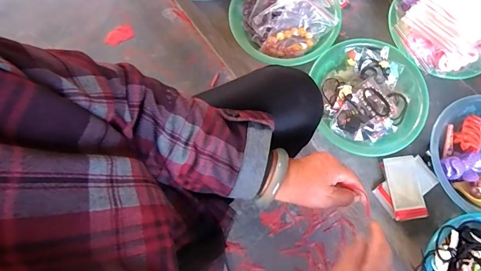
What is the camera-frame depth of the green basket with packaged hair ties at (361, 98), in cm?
66.7
